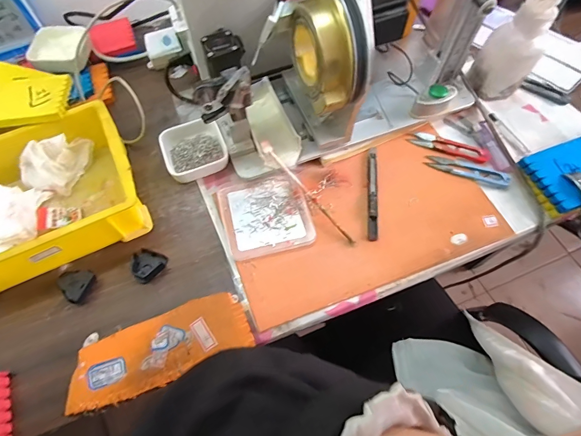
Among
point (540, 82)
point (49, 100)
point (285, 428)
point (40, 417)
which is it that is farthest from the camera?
point (540, 82)

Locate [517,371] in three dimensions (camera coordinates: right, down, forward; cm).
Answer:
(20.6, 14.0, 33.4)

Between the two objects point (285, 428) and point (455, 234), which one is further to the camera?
point (455, 234)

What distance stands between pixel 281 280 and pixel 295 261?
0.090 ft

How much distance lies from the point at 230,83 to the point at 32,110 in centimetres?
26.6

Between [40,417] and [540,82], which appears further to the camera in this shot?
[540,82]

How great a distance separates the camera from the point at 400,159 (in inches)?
18.79

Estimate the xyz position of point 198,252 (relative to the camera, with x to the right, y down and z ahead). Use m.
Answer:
(-0.114, 0.043, 0.423)

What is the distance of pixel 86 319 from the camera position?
0.390 m

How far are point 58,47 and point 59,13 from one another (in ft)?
0.187

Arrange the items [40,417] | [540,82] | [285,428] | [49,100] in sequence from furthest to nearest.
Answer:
[540,82] → [49,100] → [40,417] → [285,428]

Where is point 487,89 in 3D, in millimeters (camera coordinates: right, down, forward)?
(277, -183, 517)

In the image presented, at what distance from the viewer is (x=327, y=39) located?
1.062 ft

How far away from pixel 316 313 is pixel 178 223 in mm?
206

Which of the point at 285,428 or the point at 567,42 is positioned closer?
the point at 285,428

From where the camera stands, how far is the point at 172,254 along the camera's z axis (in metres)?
0.421

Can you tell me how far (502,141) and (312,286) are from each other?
32.2cm

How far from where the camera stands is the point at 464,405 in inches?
11.70

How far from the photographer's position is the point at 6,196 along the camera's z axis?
412mm

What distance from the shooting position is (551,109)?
20.73 inches

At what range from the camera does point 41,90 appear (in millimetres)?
435

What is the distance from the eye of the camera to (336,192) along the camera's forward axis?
1.503 ft

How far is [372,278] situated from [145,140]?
1.214ft
